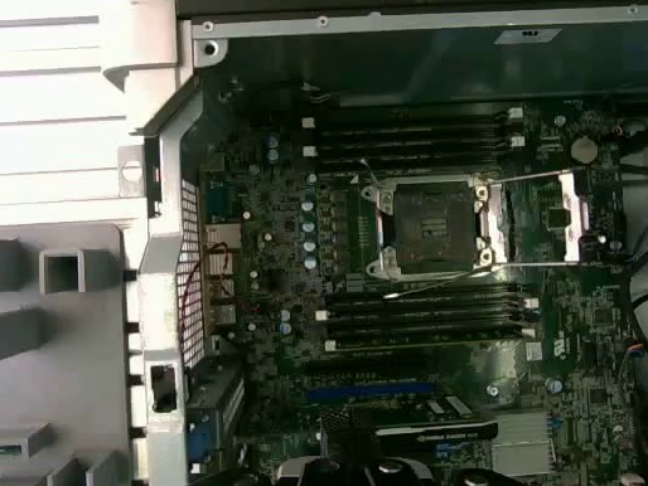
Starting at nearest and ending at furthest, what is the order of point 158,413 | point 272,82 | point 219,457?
point 158,413
point 219,457
point 272,82

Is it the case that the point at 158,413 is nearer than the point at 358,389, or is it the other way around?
the point at 158,413

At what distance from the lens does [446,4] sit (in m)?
0.215

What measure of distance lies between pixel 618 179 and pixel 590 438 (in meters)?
0.193

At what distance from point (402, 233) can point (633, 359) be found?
19.6 cm

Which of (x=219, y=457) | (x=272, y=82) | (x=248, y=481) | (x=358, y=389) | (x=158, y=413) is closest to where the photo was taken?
(x=248, y=481)

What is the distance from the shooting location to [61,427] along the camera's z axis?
36.8 centimetres

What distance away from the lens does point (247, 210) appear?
36.0 centimetres

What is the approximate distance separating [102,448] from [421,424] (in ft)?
0.785

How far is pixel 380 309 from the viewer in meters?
0.362

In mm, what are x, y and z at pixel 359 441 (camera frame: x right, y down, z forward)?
(10, 53, 135)

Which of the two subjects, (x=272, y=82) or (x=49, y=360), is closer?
(x=272, y=82)

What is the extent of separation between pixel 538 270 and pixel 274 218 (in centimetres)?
19.7

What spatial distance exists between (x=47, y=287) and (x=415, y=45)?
11.00 inches

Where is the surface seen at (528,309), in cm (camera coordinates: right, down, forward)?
(14.6, 4.7, 35.7)

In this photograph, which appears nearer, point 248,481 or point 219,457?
point 248,481

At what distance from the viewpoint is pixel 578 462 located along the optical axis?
36.7cm

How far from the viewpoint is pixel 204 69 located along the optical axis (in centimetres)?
21.7

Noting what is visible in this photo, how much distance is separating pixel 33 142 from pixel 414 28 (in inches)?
12.15

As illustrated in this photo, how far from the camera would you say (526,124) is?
1.209 feet

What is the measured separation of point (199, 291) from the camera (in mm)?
318

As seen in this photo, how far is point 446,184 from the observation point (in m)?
0.363

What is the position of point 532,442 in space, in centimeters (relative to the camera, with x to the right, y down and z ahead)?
(15.0, 14.4, 36.2)
